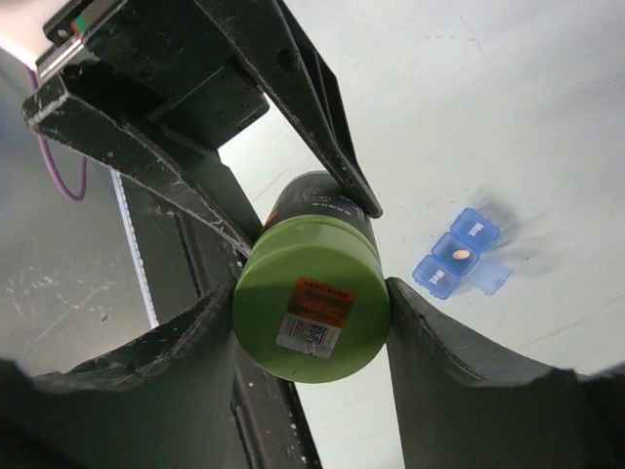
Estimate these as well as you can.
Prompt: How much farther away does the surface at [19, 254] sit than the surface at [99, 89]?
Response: 39.7 cm.

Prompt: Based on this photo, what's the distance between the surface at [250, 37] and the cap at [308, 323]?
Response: 9.8 cm.

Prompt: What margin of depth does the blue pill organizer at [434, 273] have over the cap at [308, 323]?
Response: 26.2 cm.

